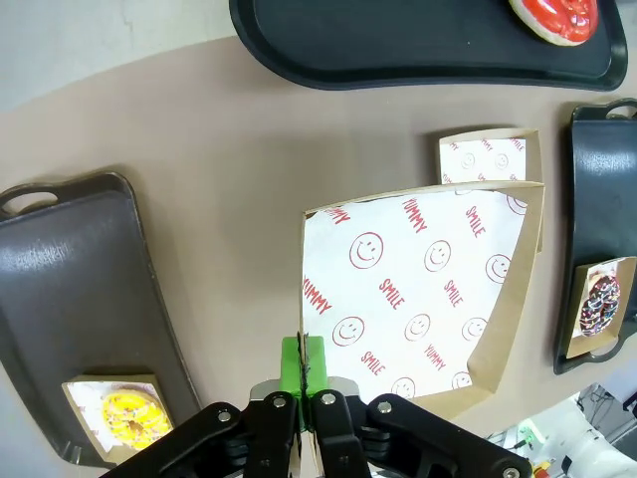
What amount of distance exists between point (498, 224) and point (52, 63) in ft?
1.428

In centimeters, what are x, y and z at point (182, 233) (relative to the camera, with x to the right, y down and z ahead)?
(-13.1, -1.3, 34.9)

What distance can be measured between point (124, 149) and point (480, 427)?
619 millimetres

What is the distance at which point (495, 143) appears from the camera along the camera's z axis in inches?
13.98

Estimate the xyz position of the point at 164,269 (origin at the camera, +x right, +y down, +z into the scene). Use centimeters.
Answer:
(-15.5, 2.4, 35.7)

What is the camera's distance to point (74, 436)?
407 mm

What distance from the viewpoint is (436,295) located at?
0.167 metres

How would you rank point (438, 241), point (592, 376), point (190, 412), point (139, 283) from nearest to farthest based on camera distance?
1. point (438, 241)
2. point (139, 283)
3. point (190, 412)
4. point (592, 376)

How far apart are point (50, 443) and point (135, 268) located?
0.354 metres

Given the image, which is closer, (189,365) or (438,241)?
(438,241)

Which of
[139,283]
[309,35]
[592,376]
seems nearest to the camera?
[309,35]

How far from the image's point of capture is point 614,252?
16.78 inches

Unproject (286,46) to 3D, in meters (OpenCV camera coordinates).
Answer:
(-0.025, -0.189, 0.307)

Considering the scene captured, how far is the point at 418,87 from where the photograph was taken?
0.334 meters

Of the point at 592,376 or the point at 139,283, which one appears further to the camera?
the point at 592,376

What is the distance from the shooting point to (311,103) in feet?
1.079

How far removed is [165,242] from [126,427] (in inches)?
9.67

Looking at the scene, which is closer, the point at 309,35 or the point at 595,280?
the point at 309,35

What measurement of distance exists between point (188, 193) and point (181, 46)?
14.9cm

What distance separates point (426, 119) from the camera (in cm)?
34.5

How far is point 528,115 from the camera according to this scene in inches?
13.99

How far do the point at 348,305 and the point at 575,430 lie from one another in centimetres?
79.9

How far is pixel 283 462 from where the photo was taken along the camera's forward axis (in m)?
0.075
